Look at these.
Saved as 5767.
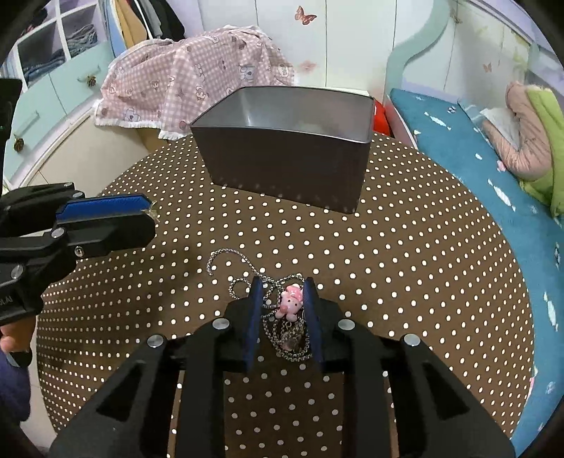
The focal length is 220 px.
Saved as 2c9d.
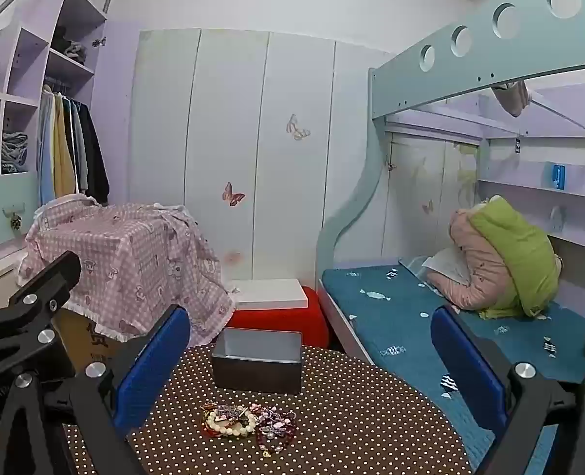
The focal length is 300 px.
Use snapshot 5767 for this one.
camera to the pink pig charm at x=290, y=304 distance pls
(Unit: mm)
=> Roughly 131 mm
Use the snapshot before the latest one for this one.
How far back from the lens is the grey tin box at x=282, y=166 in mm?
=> Roughly 158 mm
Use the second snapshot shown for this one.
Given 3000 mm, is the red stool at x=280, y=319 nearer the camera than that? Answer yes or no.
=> Yes
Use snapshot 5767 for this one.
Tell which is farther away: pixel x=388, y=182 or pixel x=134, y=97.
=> Pixel x=134, y=97
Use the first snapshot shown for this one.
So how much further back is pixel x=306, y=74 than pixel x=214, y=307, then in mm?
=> Roughly 967 mm
